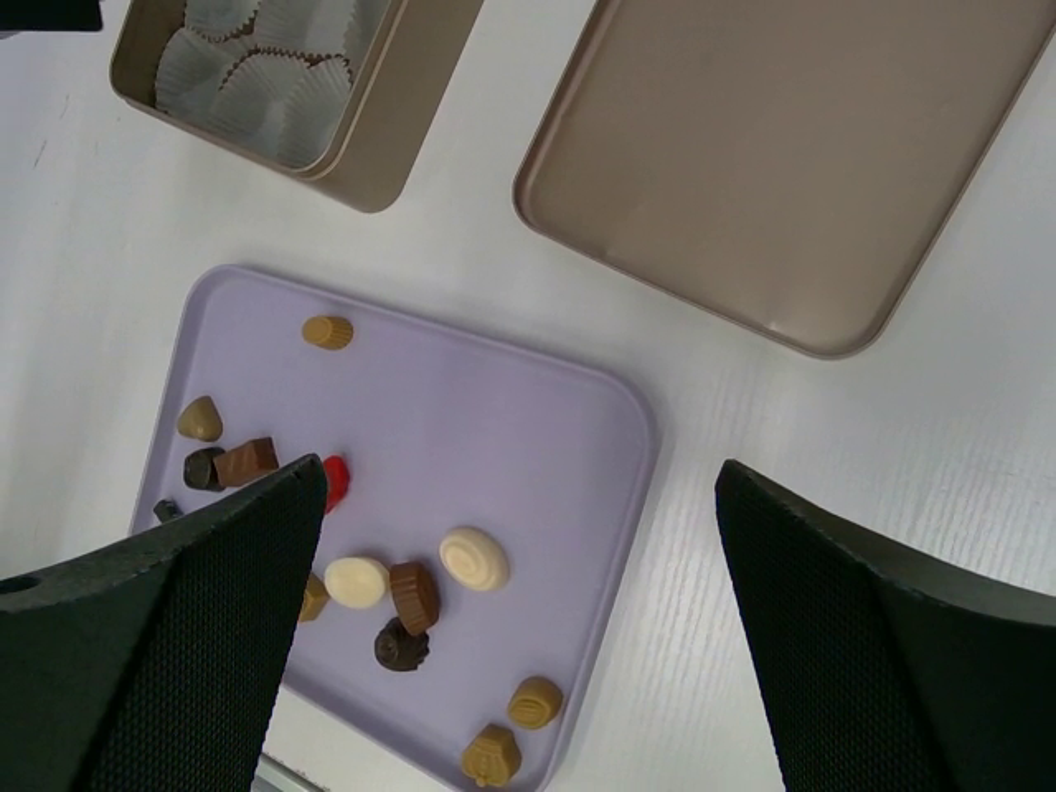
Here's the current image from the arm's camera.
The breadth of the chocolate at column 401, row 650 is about 0.027 m.
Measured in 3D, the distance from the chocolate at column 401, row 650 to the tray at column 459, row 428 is 0.117 m.
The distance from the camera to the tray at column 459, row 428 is 0.339 m.
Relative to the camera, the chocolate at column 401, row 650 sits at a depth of 0.328 m.
